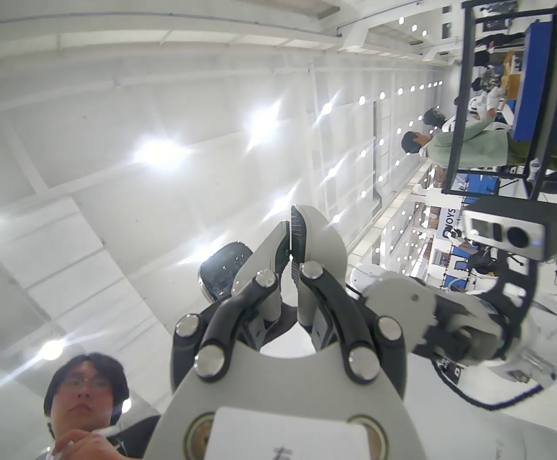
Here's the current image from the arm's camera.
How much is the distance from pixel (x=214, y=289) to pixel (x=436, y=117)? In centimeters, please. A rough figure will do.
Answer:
342
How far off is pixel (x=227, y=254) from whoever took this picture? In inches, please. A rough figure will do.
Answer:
21
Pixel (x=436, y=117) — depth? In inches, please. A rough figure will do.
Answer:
106
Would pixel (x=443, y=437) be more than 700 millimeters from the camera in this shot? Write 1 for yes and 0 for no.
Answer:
0
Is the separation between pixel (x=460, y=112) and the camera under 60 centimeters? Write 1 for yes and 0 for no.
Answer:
0
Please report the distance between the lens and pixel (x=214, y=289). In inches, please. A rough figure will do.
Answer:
19
